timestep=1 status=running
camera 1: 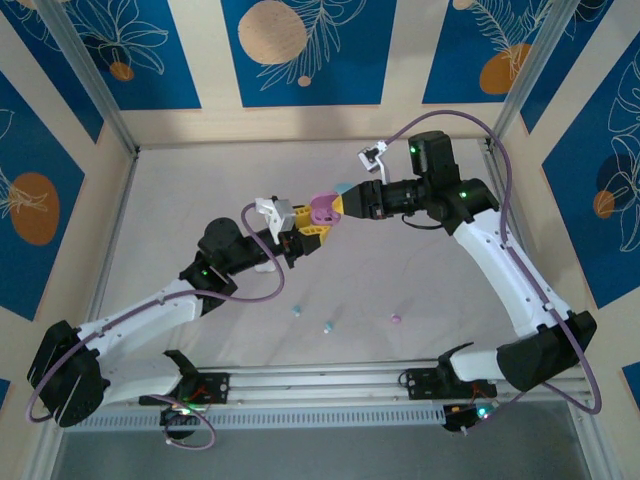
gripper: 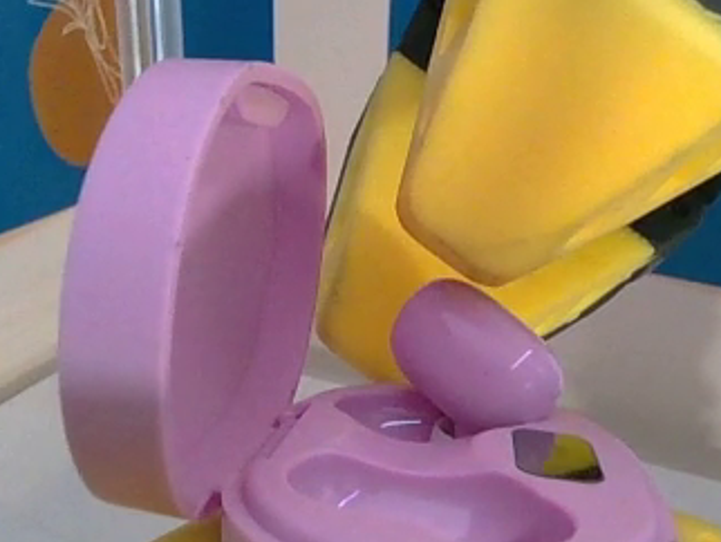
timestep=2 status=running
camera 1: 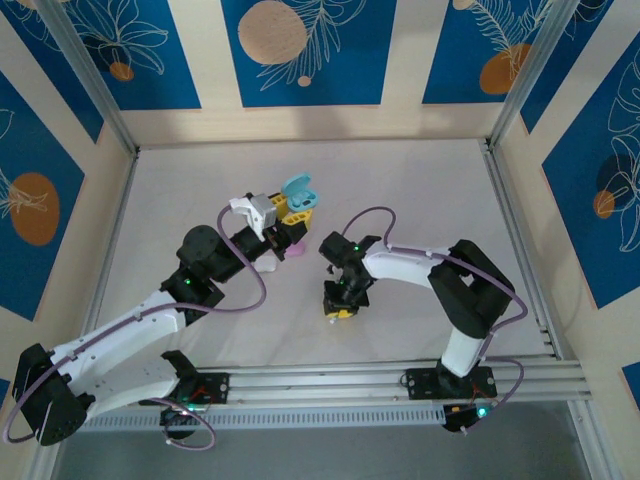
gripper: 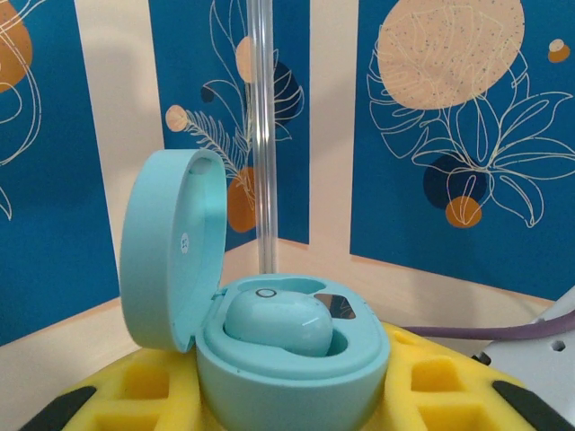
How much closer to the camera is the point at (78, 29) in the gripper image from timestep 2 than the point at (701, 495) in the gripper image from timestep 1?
10.2 centimetres
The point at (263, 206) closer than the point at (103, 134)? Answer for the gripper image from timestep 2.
no
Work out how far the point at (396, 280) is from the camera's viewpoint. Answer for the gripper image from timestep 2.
76.2 centimetres
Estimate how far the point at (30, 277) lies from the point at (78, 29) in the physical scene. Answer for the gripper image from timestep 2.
37.5 centimetres
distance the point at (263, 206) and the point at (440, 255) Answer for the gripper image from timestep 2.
43.4 centimetres
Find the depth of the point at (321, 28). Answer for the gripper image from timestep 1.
75.2 centimetres
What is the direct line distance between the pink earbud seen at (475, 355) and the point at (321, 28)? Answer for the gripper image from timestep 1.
69.3 centimetres
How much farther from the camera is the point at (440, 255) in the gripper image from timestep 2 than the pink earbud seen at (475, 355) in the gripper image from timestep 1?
59.9 centimetres
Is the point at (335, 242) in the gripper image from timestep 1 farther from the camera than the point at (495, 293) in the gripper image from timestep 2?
no
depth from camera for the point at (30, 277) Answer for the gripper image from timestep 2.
51.3 centimetres
